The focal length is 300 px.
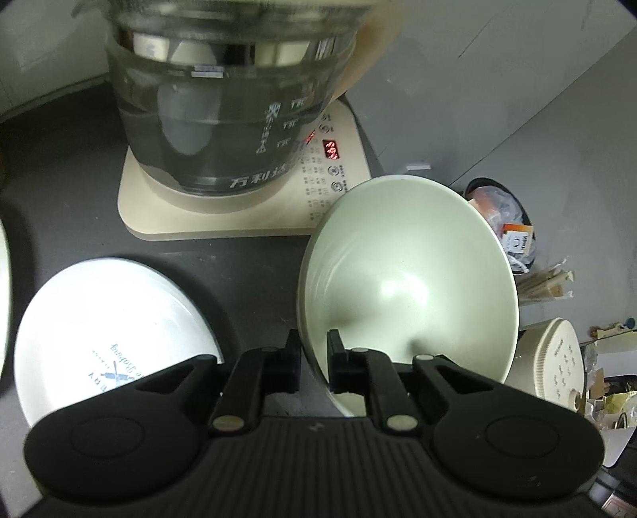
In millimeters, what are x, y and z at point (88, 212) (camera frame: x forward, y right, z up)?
(201, -199, 46)

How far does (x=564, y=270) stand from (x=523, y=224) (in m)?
0.143

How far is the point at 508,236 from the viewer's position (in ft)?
1.689

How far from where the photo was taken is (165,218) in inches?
7.87

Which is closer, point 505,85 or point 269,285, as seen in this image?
point 269,285

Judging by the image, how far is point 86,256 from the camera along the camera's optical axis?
19.2 centimetres

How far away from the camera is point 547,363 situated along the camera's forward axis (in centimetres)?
32.1

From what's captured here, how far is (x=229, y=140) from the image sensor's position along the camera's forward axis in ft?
0.459

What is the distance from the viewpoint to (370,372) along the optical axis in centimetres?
8.5

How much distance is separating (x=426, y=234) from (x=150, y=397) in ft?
0.579

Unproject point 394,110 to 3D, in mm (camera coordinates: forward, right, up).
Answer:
(427, 129, 251)

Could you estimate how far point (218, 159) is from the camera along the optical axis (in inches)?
6.02

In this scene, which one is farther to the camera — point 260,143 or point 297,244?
point 297,244

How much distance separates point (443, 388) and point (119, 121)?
1.115 ft

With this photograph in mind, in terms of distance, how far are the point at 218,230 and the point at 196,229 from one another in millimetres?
17

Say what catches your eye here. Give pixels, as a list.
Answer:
- glass kettle (235, 100)

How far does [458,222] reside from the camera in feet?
0.568

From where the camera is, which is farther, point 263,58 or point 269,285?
point 269,285
